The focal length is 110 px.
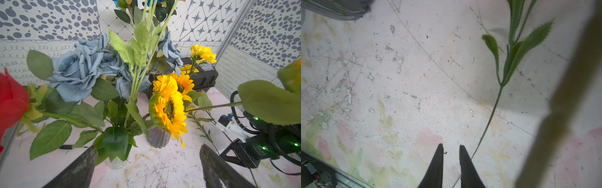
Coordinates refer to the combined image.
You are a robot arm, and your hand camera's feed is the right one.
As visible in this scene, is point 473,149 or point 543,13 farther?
point 473,149

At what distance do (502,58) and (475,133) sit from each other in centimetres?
9.7

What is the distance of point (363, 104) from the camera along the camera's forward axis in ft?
0.68

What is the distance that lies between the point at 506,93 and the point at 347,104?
0.30 meters

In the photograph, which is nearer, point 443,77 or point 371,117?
point 443,77

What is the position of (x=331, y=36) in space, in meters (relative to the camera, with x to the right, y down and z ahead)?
(-0.217, -0.095, 0.192)

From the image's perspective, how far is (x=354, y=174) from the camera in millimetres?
278

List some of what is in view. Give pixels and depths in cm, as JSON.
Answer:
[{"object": "blurred thick stem", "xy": [561, 97], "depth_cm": 11.0}, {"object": "thin stem", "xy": [493, 110], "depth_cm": 13.4}]

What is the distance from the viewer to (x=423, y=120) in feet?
0.56

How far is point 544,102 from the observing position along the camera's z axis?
0.380ft

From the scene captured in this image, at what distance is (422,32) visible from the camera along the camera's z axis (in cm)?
14.0

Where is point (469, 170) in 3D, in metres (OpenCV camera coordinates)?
(0.012, 0.043, 0.061)

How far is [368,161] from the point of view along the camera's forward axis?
0.24 m

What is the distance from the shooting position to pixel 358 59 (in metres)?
0.18

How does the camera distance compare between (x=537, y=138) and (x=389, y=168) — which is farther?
(x=389, y=168)

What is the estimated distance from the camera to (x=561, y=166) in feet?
0.41

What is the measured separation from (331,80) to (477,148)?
31.4 centimetres

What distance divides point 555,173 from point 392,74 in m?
0.26
